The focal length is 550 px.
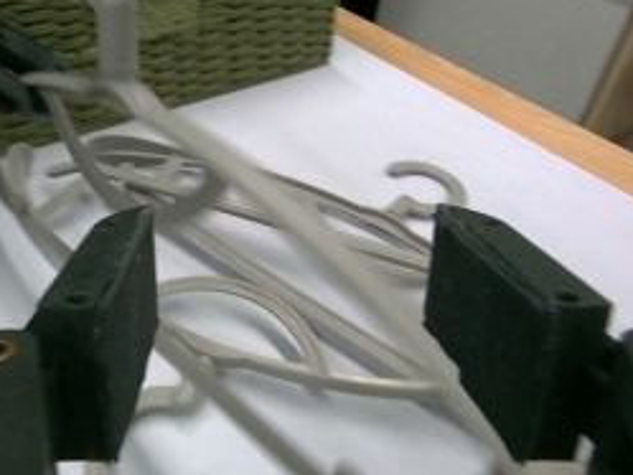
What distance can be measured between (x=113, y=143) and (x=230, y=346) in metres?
0.193

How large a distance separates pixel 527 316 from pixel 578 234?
1.169ft

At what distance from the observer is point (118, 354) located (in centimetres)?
7.4

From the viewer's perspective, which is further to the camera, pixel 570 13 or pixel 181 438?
pixel 570 13

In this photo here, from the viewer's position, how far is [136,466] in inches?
9.84

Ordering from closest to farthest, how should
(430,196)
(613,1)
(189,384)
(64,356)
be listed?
(64,356)
(189,384)
(430,196)
(613,1)

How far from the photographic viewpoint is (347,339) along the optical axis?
31.5 centimetres

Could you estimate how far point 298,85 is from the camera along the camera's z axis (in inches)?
20.78

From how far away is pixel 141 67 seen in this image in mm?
432

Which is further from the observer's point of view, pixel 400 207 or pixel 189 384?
pixel 400 207

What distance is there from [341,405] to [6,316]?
0.195 m

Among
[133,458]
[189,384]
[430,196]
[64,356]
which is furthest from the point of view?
[430,196]

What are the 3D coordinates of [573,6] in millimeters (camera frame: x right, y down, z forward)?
(617, -564, 1403)

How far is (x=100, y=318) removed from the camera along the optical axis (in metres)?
0.068

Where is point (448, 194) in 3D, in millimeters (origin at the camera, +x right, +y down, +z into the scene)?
(96, -33, 424)

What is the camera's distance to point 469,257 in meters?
0.092

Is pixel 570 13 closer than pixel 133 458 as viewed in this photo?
No

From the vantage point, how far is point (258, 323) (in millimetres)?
318

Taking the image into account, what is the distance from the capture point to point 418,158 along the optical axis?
1.494 feet

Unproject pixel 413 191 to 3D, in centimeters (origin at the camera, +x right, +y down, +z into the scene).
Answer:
(7.0, -3.5, 42.4)

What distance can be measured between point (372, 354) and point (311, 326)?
0.038m

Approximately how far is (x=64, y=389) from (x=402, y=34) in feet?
6.076

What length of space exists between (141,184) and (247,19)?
0.192 metres
